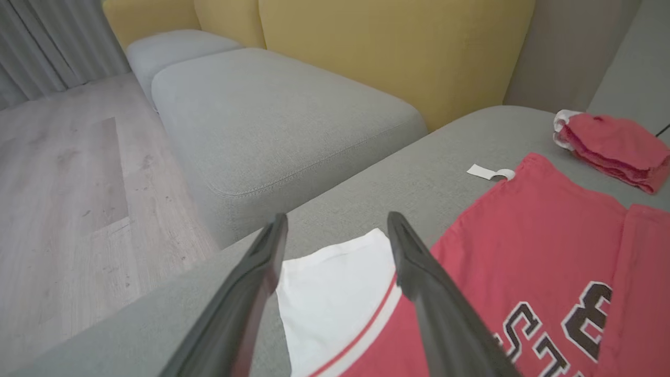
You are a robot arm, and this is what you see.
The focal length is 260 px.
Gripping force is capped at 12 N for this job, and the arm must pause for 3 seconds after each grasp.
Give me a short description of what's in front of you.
A red and white garment with large lettering lies on a grey upholstered surface, with a bundle of red fabric further back on the right. Behind it are a grey seat and yellow back cushions, and a pale wood-look floor is on the left. My two dark gripper fingers reach in from the bottom.
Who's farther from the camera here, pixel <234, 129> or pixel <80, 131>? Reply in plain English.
Of the pair pixel <234, 129> and pixel <80, 131>, the one farther out is pixel <80, 131>.
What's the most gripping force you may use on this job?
12 N
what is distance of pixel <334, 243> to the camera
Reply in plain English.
From where the picture was taken, pixel <334, 243> is about 297 millimetres away.
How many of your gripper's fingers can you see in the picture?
Two fingers
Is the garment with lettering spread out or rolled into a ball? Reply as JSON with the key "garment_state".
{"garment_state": "spread out"}
